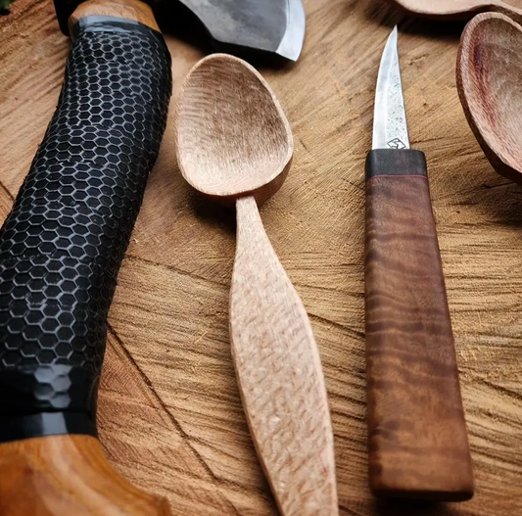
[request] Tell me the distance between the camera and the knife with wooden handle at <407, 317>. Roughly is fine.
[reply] 320 mm.
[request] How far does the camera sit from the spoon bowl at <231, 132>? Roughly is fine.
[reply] 387 mm.
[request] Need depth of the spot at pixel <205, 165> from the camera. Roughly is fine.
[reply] 379 mm.
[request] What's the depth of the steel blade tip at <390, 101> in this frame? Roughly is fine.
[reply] 386 mm.
